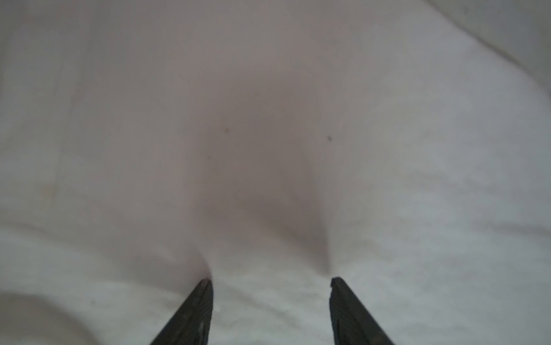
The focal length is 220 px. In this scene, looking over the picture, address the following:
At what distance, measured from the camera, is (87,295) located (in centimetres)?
9.2

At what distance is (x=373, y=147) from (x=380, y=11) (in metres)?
0.049

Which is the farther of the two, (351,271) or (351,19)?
(351,271)

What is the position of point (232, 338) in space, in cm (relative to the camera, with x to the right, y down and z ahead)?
(-2.2, 7.7, 10.8)

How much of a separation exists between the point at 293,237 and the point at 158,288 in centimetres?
6.4

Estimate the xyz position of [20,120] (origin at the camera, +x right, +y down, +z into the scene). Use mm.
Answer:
(-89, -17, 74)

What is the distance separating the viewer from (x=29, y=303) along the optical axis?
0.089 m

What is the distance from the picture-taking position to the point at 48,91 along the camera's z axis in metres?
0.073

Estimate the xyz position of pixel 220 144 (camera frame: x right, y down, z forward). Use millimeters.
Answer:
(-22, -11, 87)

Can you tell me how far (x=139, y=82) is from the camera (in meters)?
0.077

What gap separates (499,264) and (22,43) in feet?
0.737

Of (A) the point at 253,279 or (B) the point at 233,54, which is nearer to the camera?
(B) the point at 233,54

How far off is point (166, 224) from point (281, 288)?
0.061m

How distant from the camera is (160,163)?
8.5 cm

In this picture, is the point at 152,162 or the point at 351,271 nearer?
the point at 152,162

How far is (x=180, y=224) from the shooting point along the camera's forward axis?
92 millimetres

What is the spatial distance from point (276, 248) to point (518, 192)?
12.1 centimetres

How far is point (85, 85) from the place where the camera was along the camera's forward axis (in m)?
0.074

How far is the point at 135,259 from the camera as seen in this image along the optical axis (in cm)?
9.2

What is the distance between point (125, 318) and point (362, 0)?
0.159 metres

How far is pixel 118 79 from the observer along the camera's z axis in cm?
7.6
